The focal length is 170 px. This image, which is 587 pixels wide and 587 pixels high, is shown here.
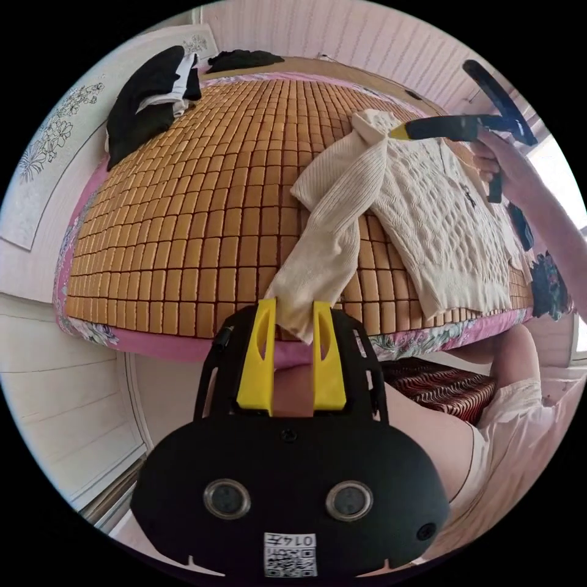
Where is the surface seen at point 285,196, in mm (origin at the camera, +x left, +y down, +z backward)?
(14, -152, -228)

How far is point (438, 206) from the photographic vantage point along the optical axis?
0.806ft

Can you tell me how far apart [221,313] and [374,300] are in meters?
0.200

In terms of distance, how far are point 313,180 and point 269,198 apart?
0.224ft

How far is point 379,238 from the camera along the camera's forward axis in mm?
233

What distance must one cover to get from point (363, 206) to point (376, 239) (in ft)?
0.192

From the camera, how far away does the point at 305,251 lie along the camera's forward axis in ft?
0.657

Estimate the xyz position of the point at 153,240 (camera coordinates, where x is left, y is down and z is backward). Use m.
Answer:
(0.220, -0.092, -0.205)

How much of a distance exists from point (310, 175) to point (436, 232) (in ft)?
0.769

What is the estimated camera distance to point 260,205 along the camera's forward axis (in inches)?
8.87

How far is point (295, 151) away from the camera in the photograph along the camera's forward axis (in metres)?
0.244

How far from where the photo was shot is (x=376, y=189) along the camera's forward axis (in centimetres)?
20.1

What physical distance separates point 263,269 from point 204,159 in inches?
10.13

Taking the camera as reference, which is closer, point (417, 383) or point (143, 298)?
point (143, 298)

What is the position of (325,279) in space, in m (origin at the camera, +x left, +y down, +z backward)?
(-0.037, -0.025, -0.204)

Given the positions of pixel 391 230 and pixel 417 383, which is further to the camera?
pixel 417 383

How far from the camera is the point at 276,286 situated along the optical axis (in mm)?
198

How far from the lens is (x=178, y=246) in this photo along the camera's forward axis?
20.8 centimetres

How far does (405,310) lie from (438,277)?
0.086 meters

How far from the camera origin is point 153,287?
0.198 metres
